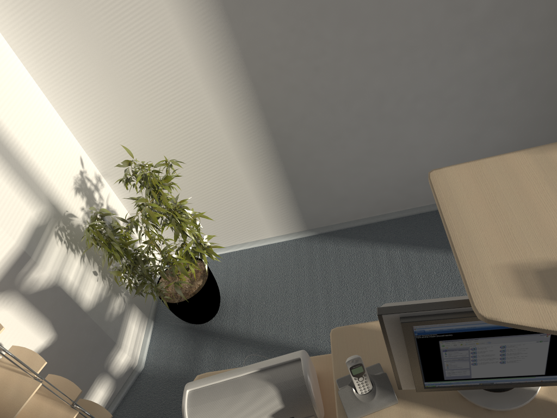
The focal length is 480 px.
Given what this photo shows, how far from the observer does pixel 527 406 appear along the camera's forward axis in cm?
125

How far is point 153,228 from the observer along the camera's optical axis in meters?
2.29

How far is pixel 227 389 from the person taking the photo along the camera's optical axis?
5.10ft

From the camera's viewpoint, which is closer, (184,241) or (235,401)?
(235,401)

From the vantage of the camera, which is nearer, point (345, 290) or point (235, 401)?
point (235, 401)

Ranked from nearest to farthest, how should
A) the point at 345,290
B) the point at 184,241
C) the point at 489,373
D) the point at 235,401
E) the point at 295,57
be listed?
1. the point at 489,373
2. the point at 235,401
3. the point at 295,57
4. the point at 184,241
5. the point at 345,290

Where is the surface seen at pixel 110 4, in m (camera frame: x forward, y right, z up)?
(2.18, -0.76, 0.93)

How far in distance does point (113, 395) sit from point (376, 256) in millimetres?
1693

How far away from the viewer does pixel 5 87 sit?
2.23m

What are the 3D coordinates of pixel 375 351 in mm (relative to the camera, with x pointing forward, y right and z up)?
(1489, 300, -439)

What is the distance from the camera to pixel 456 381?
4.11 feet

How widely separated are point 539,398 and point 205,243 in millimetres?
1749

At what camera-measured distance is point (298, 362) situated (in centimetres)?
155

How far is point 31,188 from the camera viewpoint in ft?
7.42

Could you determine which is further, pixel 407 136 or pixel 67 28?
pixel 407 136

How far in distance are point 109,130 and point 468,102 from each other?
1.93m

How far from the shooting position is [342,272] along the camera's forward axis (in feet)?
9.44

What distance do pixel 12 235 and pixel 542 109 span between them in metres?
2.66

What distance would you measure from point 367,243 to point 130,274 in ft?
4.61

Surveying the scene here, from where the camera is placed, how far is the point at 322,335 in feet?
8.58

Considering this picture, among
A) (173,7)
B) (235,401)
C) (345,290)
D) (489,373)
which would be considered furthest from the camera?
(345,290)

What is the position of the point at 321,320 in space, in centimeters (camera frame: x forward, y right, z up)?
(269, 24, -62)

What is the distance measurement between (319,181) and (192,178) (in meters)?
0.76
